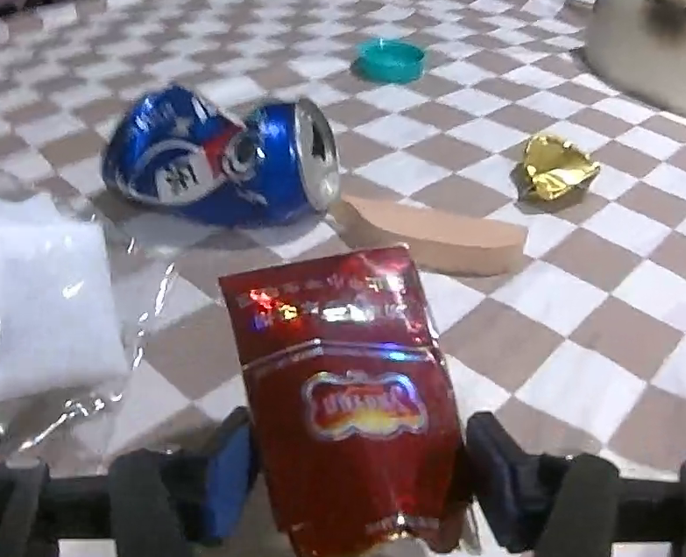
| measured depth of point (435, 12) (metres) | 0.609 |
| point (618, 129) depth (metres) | 0.411 |
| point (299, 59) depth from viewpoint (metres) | 0.481 |
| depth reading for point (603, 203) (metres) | 0.331 |
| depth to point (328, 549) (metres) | 0.117 |
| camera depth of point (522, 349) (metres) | 0.241 |
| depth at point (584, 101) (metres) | 0.445 |
